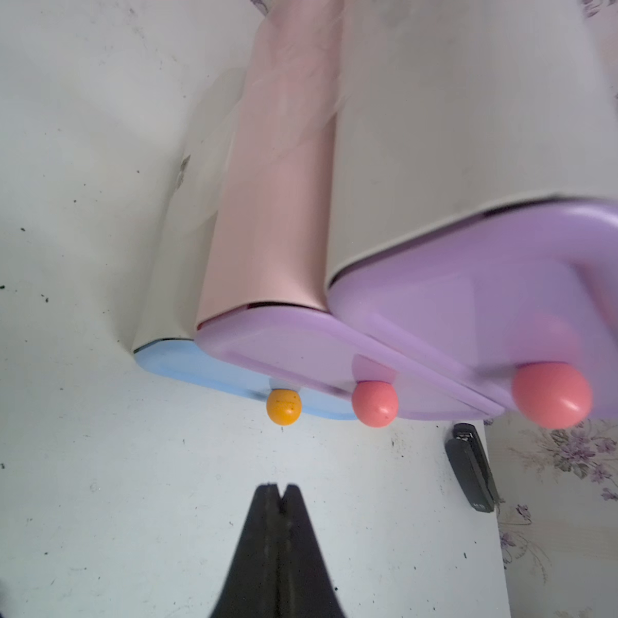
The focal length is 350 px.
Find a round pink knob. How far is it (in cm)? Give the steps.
Pixel: (375, 395)
Opposite edges: (352, 404), (398, 404)
Size in the image = 398 - 352 = 46 px
Actual size ≈ 2.2 cm
Distance = focal length * actual size / size in the image = 350 * 2.2 / 46 = 16.7 cm
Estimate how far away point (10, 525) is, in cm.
16.0
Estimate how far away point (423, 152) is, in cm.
8.4
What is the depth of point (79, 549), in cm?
17.5
